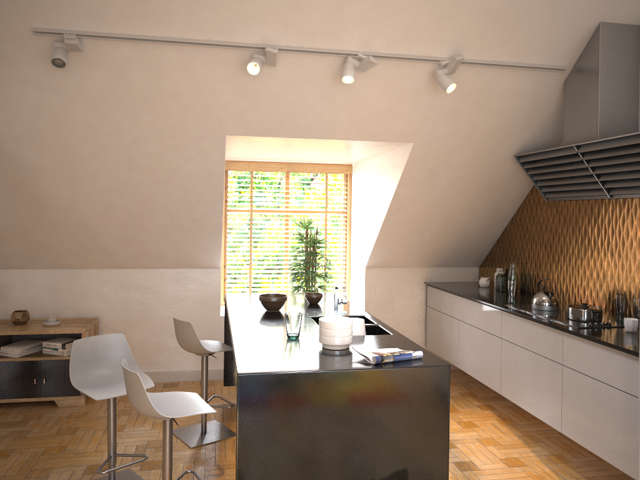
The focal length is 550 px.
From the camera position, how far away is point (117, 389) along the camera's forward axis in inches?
122

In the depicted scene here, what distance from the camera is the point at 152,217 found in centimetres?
470

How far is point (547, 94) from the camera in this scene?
410 centimetres

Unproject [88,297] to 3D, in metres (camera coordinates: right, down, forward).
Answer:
(-2.16, 0.75, 5.16)

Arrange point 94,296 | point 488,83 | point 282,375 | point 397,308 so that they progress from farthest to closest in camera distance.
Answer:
point 397,308 → point 94,296 → point 488,83 → point 282,375

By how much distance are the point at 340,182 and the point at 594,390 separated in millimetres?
3572

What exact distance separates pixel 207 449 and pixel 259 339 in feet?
4.04

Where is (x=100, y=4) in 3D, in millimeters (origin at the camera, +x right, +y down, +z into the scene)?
(-1263, -1221, 3184)

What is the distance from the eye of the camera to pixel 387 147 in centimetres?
464

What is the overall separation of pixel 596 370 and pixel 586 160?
1.46m

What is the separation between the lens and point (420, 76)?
385 centimetres

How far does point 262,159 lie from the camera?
5801 millimetres

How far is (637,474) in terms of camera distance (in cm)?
266

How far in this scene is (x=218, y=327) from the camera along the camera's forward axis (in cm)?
539

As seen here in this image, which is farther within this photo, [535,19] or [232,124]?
[232,124]

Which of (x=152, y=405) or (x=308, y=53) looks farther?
(x=308, y=53)

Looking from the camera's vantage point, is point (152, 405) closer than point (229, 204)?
Yes

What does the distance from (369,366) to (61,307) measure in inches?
144

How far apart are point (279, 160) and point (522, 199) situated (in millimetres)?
2475

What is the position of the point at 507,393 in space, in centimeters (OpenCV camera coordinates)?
(141, 133, 417)

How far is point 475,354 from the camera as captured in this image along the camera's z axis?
15.4ft

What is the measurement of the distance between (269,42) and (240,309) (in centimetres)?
189

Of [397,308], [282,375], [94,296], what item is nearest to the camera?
[282,375]
